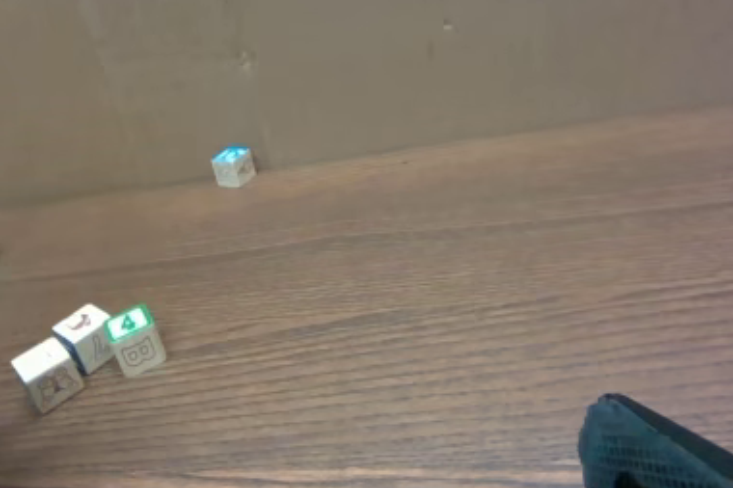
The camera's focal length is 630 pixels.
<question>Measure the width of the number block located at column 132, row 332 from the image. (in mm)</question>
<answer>30 mm</answer>
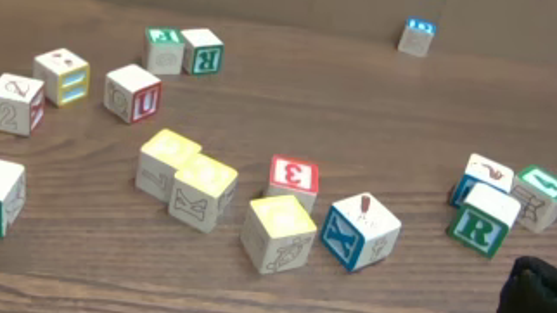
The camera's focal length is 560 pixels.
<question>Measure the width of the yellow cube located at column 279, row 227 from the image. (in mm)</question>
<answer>43 mm</answer>
